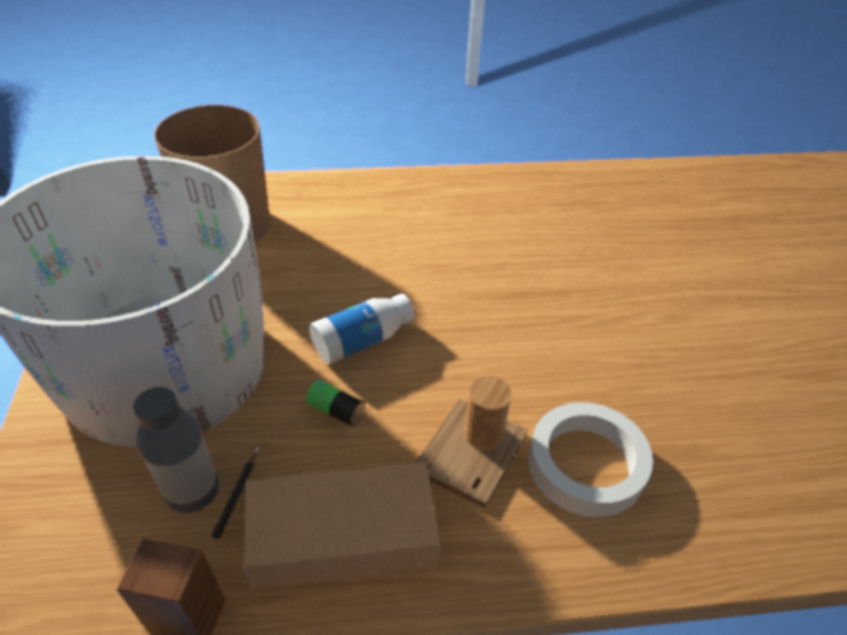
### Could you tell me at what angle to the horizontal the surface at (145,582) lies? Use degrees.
0°

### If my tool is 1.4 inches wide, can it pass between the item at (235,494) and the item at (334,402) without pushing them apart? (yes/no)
Yes

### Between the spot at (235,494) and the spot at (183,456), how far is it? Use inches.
3.0 inches

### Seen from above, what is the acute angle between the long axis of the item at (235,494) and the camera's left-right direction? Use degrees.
77°

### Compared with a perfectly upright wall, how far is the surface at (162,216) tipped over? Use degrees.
3°

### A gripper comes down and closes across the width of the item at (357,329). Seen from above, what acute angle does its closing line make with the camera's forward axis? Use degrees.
33°

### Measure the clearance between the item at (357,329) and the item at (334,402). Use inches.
1.0 inches

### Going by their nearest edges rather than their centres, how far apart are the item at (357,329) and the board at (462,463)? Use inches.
3.9 inches

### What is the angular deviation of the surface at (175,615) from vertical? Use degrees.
0°

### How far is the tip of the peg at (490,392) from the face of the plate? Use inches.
2.4 inches

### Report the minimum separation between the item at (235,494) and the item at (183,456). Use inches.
0.5 inches

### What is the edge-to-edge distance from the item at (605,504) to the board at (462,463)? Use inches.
0.3 inches

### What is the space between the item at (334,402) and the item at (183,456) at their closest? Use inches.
4.0 inches

